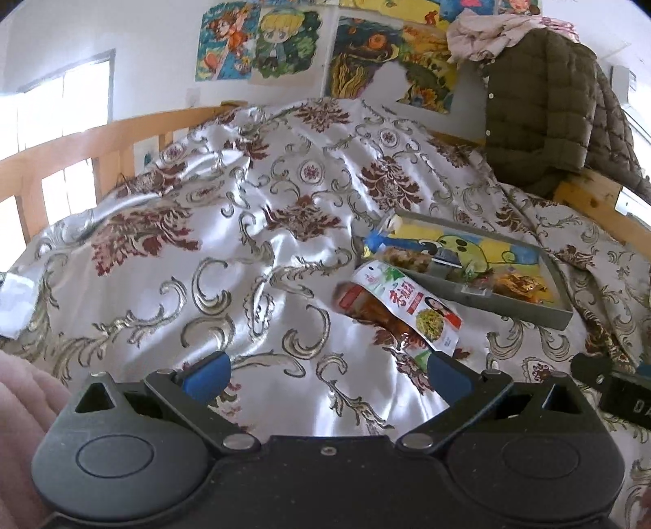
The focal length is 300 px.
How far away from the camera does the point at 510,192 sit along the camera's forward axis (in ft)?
2.52

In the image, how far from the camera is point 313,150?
0.69 metres

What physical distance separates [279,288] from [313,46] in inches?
43.93

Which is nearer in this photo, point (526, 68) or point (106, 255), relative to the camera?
point (106, 255)

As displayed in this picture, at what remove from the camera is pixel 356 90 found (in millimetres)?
1052

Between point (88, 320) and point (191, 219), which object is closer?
point (88, 320)

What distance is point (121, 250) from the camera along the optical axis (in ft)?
0.85

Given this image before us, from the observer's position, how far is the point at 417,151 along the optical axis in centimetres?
76.8

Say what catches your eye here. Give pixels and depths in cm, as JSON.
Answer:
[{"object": "bedspread", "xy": [252, 227], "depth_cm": 45.1}, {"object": "red packet", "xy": [366, 305], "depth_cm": 37.3}]

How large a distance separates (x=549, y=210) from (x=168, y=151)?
0.98 metres

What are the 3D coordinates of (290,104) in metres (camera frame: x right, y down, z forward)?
(-0.131, -0.593, 0.891)

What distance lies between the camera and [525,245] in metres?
0.56

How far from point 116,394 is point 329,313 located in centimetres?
26.9

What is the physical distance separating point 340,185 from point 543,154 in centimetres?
64.6

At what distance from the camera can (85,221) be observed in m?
0.33

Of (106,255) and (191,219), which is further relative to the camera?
(191,219)

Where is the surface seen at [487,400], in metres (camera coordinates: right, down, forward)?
(0.045, 0.034, 0.073)

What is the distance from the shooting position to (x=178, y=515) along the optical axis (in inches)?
1.39
